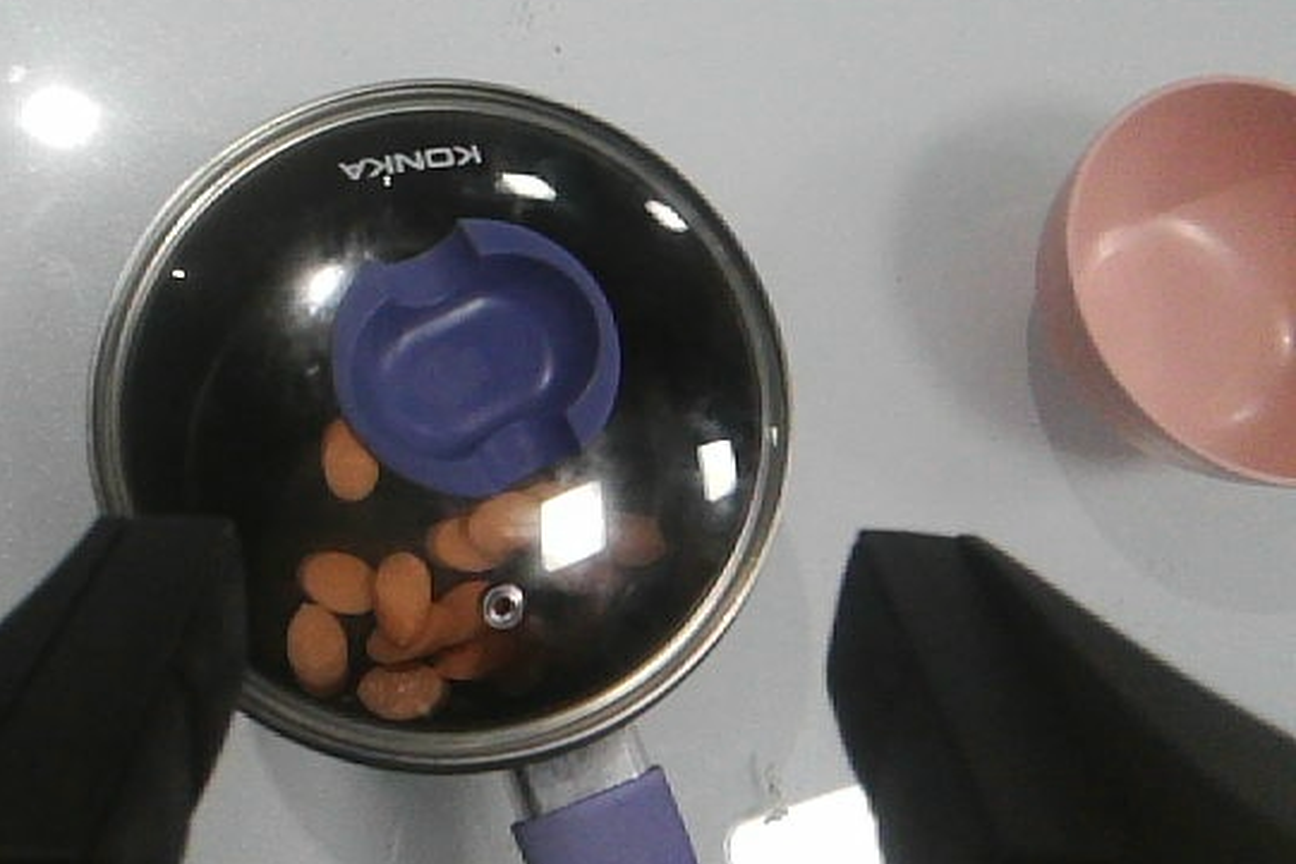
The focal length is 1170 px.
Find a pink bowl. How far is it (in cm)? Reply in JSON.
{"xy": [1165, 271], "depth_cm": 42.2}
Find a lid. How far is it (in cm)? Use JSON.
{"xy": [394, 432], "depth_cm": 24.1}
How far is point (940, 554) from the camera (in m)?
0.102
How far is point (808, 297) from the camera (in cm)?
40.9
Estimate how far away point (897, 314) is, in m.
0.412
